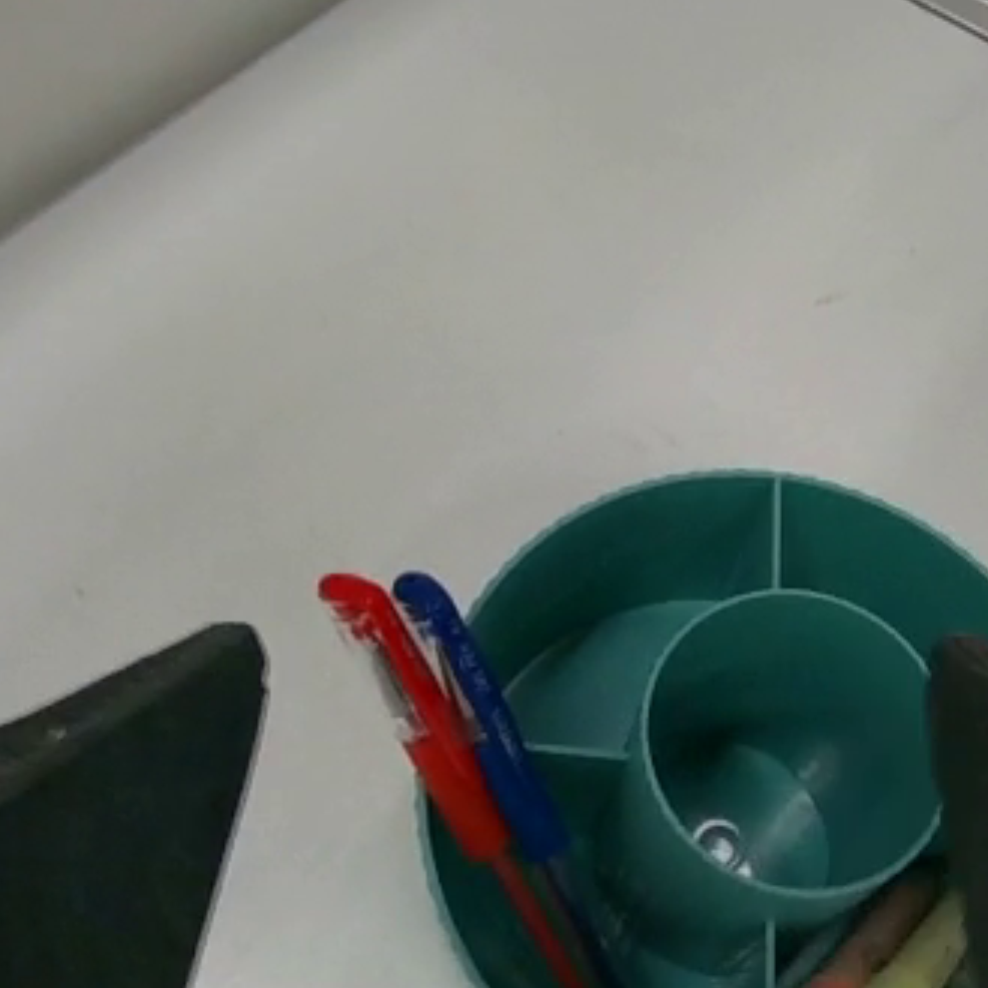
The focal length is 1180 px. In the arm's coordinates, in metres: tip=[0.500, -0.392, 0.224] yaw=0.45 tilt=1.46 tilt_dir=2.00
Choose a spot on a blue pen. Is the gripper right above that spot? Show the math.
Blue pen: pixel (533, 815)
Spot straight below the gripper: (542, 888)
Gap right in the picture ≈ -0.002 m
Gap up in the picture ≈ 0.011 m
Picture right, in the arm's axes = (cos(yaw), sin(yaw)) = (cos(0.45), sin(0.45)) = (0.900, 0.435)
Picture up, in the arm's axes = (-sin(yaw), cos(yaw)) = (-0.435, 0.900)
Move = gap right × picture right + gap up × picture up = -0.002 × (0.900, 0.435) + 0.011 × (-0.435, 0.900) = (-0.007, 0.009) m
Goal = tip + move = (0.500, -0.392) + (-0.007, 0.009) = (0.493, -0.383) m
Length of the move = √((-0.007)² + 0.009²) = 0.011 m
Lined up (within 0.02 m)? 0.011 < 0.02, so yes
